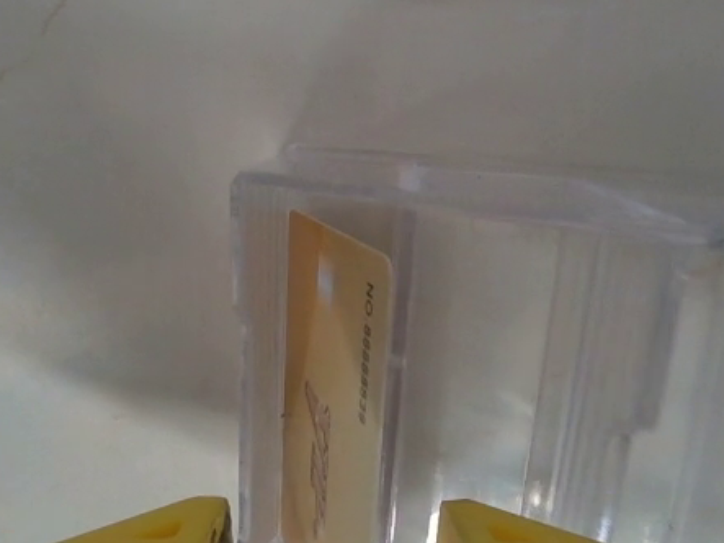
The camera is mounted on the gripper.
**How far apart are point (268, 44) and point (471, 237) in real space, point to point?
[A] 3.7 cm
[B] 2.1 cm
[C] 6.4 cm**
[C]

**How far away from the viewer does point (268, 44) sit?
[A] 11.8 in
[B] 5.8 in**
[B]

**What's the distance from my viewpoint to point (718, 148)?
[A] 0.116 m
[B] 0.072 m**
[A]

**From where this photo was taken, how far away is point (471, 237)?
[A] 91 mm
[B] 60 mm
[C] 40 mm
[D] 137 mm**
[D]

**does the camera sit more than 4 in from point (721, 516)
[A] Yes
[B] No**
[A]

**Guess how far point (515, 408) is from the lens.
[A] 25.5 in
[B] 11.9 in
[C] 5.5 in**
[C]

